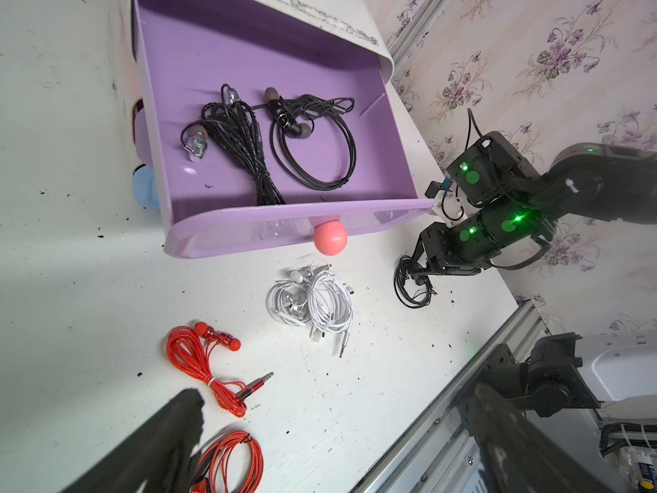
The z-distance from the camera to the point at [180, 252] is 0.15 metres.
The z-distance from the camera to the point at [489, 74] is 0.66 metres.
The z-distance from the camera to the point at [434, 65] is 0.75 metres.
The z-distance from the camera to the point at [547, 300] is 0.66 metres.
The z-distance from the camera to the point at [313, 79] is 0.27 metres.
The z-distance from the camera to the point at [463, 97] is 0.72 metres.
